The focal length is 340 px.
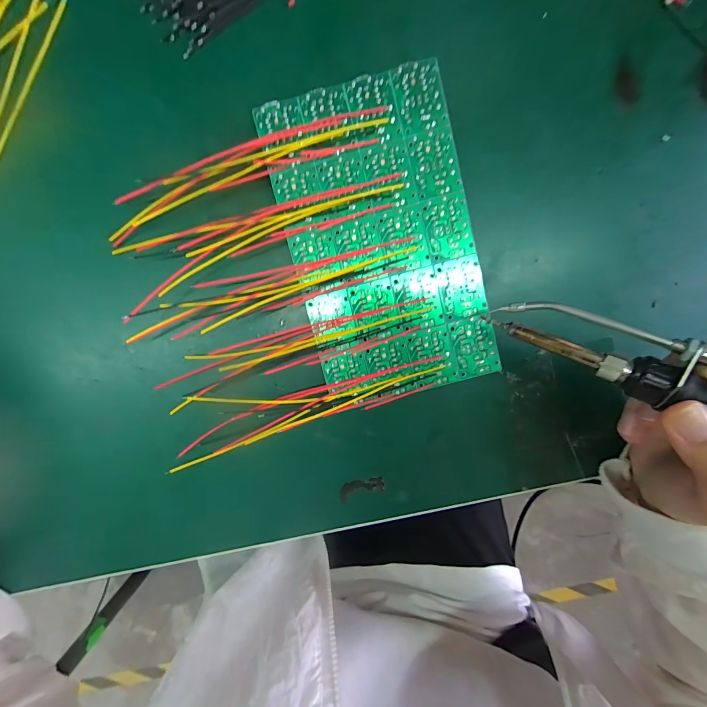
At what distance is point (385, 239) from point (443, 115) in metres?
0.072

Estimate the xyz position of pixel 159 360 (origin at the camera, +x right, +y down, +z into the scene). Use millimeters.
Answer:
(-123, 4, 214)

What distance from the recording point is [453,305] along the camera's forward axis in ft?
0.640

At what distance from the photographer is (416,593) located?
1.127 feet

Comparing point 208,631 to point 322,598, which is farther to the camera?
point 322,598

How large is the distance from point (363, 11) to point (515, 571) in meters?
0.530

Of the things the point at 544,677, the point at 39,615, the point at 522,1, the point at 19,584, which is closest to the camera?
the point at 522,1

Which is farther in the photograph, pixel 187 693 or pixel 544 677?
pixel 544 677

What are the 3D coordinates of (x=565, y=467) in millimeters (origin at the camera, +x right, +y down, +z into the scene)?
(140, 75, 222)

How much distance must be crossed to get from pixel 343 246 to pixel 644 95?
19.3 cm

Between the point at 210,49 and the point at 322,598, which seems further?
the point at 322,598

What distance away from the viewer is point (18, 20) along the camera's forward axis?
192mm

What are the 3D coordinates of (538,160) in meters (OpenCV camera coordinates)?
(0.110, -0.115, 0.200)

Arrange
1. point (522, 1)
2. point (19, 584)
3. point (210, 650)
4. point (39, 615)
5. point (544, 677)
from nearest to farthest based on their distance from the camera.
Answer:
point (522, 1), point (210, 650), point (19, 584), point (544, 677), point (39, 615)

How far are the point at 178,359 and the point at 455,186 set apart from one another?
19.6 cm

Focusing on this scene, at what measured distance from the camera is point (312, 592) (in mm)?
250

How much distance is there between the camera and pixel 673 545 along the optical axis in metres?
0.199

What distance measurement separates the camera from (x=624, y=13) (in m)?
0.189

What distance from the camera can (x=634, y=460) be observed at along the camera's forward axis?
0.206 metres

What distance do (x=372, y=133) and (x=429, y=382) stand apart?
0.468ft

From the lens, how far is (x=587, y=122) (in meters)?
0.195

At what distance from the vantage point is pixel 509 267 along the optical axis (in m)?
0.206

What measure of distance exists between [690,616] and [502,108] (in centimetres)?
32.9
